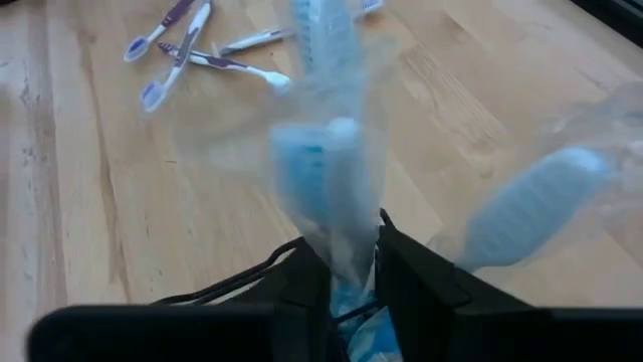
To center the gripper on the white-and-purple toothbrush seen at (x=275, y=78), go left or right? left
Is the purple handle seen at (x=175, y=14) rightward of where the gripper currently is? no
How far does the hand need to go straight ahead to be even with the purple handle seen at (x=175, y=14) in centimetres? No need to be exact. 35 cm
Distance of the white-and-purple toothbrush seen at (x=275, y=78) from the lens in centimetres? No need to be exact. 32 cm
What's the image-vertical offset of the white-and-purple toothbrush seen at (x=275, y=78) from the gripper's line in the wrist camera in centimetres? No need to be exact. up by 4 cm
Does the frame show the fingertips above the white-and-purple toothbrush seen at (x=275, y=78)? no
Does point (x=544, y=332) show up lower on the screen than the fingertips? yes
